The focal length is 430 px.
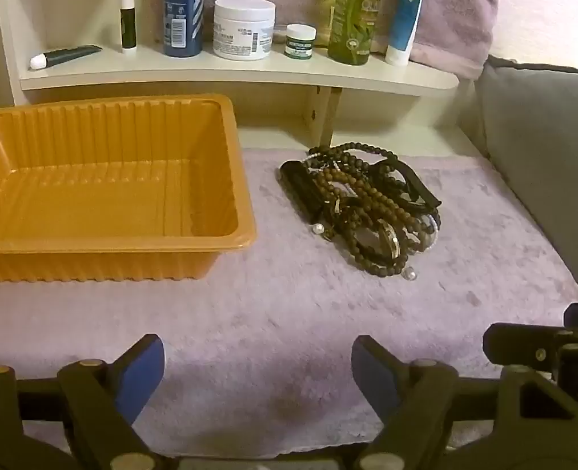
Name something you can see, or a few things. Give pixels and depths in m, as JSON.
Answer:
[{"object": "empty orange ribbed plastic tray", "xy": [81, 197], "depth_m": 0.369}, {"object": "lilac fluffy cloth", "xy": [269, 311], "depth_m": 0.310}, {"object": "cream shelf", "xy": [241, 74], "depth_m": 0.399}, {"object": "white jar", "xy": [244, 28], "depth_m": 0.386}]

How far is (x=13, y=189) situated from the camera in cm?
36.5

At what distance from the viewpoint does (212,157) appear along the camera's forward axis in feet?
1.237

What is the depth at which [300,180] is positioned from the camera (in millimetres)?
409

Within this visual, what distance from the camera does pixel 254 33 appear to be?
0.391m

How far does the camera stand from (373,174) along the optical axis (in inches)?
16.73

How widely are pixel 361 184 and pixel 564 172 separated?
24.1 centimetres

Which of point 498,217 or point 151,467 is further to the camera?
point 498,217

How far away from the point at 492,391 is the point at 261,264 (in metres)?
0.269

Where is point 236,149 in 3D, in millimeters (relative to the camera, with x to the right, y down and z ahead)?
(-44, -72, 348)

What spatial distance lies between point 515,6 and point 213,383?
0.618m

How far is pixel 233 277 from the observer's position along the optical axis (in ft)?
1.079

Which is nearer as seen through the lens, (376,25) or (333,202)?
(333,202)

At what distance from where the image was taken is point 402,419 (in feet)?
0.232

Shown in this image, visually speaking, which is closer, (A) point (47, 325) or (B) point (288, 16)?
(A) point (47, 325)

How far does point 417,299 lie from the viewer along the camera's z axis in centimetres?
33.8

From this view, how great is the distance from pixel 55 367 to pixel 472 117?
62.0 centimetres

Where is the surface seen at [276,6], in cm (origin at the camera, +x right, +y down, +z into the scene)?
(-1.0, -25.5, 42.5)
